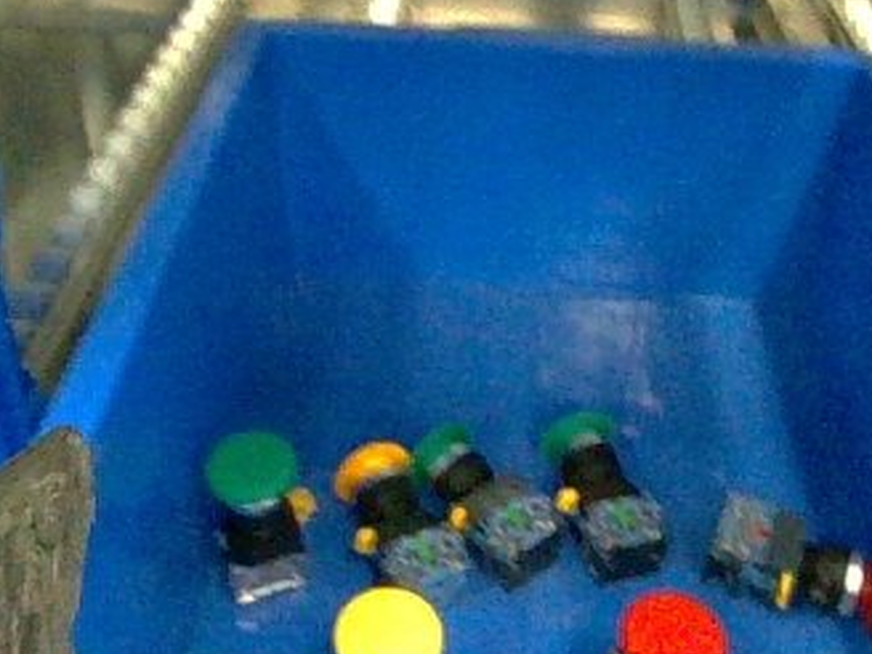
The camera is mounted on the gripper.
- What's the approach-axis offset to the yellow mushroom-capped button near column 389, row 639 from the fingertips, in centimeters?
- 19.5 cm
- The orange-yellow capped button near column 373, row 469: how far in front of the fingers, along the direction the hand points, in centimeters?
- 31.5 cm
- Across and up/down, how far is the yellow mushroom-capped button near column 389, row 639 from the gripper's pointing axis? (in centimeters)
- 2.1 cm to the left, then 26.5 cm down
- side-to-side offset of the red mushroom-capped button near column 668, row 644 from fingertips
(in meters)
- 0.085 m to the right
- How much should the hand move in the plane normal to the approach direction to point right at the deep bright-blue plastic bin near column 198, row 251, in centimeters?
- 10.7 cm to the left, then 16.9 cm down
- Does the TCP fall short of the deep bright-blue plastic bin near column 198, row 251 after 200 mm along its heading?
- Yes
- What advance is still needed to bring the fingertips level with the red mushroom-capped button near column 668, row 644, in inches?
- 7.6 in
